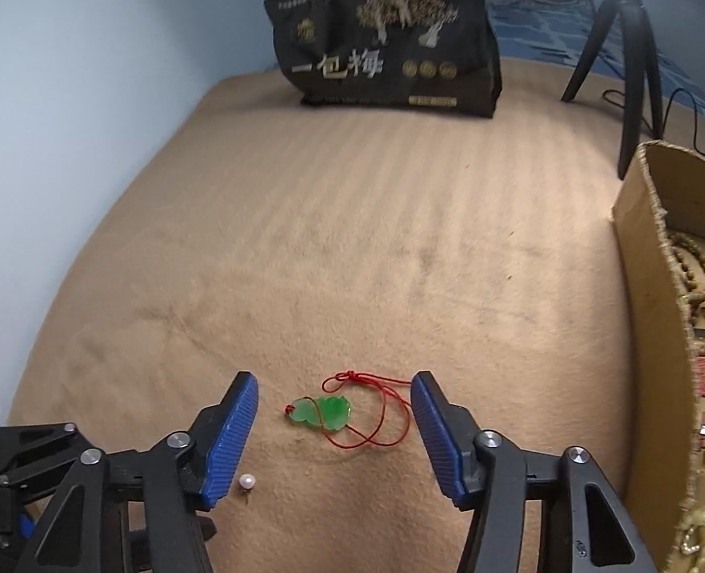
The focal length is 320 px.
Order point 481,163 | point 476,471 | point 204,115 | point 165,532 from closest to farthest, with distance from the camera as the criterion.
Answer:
point 165,532 → point 476,471 → point 481,163 → point 204,115

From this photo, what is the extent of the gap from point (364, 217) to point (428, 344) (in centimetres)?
9.7

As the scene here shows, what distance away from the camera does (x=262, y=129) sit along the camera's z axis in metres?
0.324

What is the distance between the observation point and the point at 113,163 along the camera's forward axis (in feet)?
1.147

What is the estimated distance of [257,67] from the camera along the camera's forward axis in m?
0.539

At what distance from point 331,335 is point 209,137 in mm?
349

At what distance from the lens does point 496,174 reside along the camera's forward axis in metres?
0.200

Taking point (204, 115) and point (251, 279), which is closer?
point (251, 279)

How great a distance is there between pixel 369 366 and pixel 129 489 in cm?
11.8

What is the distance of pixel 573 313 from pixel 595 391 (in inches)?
1.67

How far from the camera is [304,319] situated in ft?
0.575

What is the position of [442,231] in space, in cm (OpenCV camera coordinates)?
(5.4, -3.3, 18.4)

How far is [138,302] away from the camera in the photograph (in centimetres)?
22.4

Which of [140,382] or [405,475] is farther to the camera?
[140,382]

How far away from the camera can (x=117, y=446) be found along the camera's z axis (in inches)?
6.21

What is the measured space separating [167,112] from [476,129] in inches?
18.53

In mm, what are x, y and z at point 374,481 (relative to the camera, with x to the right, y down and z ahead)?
(11, 85, 120)

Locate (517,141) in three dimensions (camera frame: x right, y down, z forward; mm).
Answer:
(136, -118, 215)

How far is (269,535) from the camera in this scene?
0.374 feet

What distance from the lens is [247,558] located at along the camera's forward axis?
4.26 inches

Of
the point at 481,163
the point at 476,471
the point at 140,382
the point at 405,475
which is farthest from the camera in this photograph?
the point at 481,163

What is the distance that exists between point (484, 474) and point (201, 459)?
0.071m

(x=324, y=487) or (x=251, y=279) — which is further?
(x=251, y=279)
